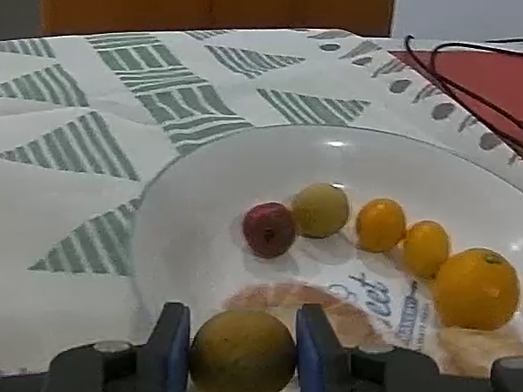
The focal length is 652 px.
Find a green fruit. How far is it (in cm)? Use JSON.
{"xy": [321, 210], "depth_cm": 29.7}
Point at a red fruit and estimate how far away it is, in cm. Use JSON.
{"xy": [267, 229], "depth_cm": 28.1}
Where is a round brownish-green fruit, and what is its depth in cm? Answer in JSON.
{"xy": [241, 359], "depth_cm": 12.9}
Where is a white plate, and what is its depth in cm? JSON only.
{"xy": [515, 218], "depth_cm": 30.0}
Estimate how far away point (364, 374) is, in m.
0.106
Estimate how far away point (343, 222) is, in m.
0.302
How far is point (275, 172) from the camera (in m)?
0.312
